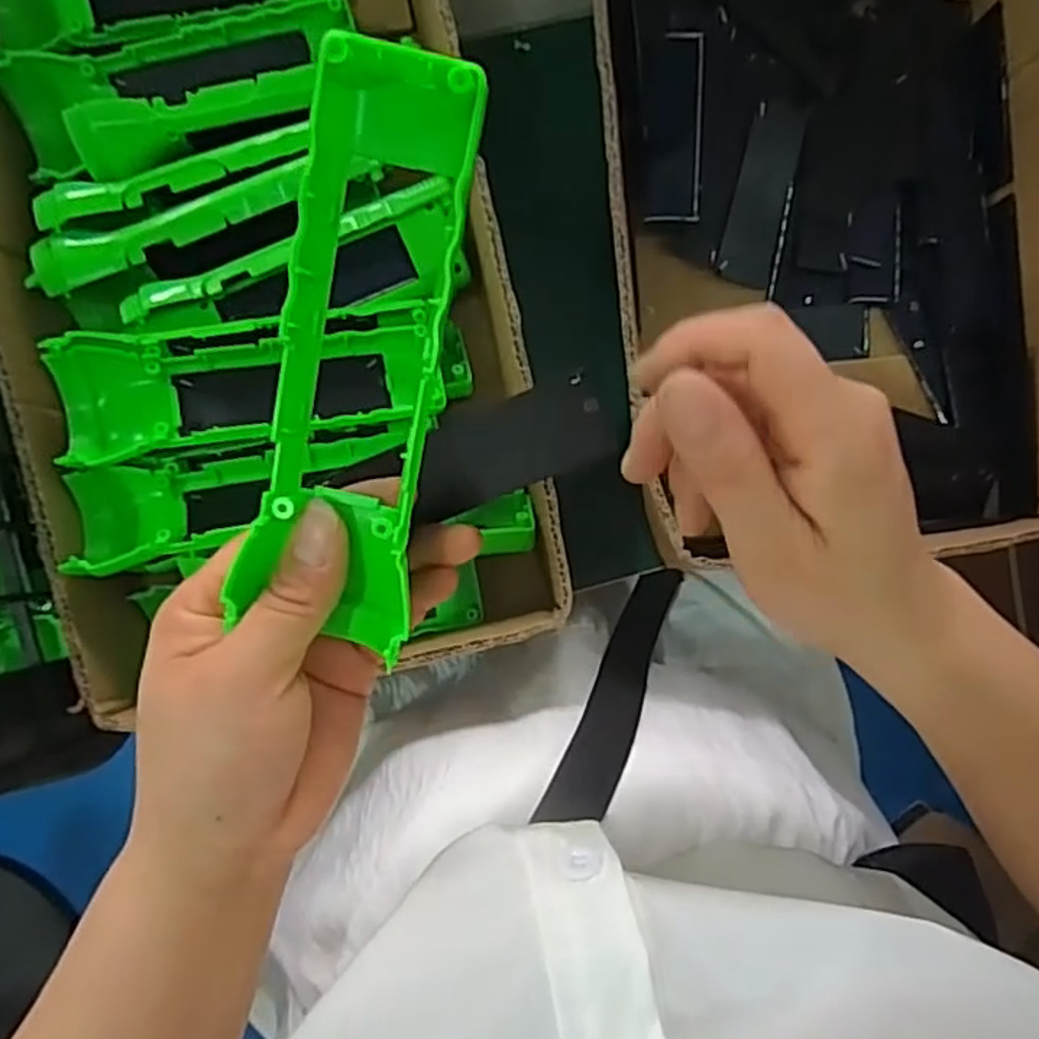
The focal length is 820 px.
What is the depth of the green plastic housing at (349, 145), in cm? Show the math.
Edges: (437, 55), (332, 637)
Physical size: about 16.6 cm
Size in pixels = sqrt((437 - 332)^2 + (637 - 55)^2) = 591 px
Depth = focal length * physical size / size in pixels = 820 * 16.6 / 591 = 23.0 cm
